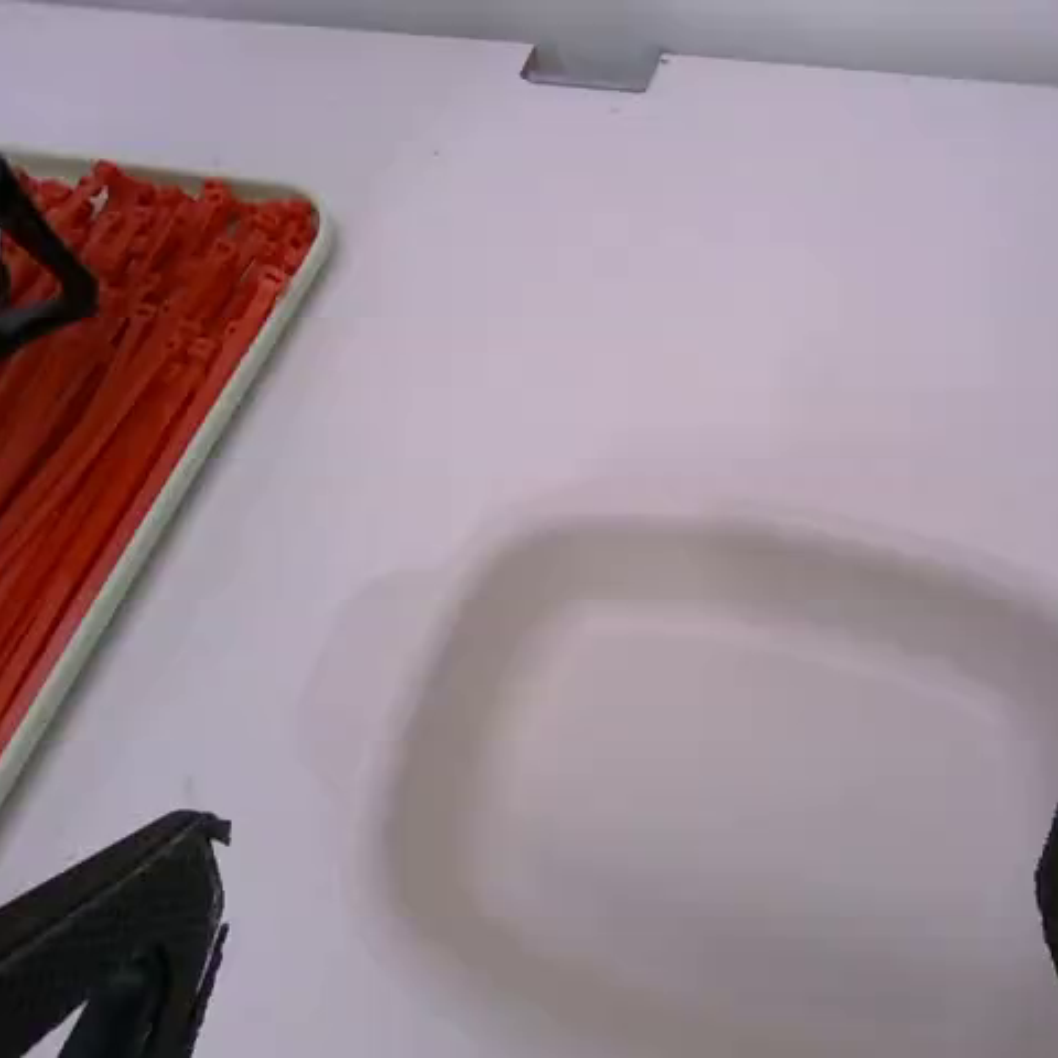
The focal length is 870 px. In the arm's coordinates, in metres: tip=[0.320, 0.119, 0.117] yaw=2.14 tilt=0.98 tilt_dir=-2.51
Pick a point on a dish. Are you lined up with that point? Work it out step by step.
Dish: at (761, 748)
Going straight down, the gripper lands at: (692, 958)
Error right in the image ≈ 0.022 m
Error up in the image ≈ 0.055 m
Image right, in the arm's axes = (cos(yaw), sin(yaw)) = (cos(2.14), sin(2.14)) = (-0.539, 0.842)
Image up, in the arm's axes = (-sin(yaw), cos(yaw)) = (-0.842, -0.539)
Move = error right × image right + error up × image up = 0.022 × (-0.539, 0.842) + 0.055 × (-0.842, -0.539) = (-0.058, -0.011) m
New position = tip + move = (0.320, 0.119) + (-0.058, -0.011) = (0.262, 0.108) m
Length of the move = √((-0.058)² + (-0.011)²) = 0.059 m
Lined up (within 0.02 m)? 0.059 ≥ 0.02, so no
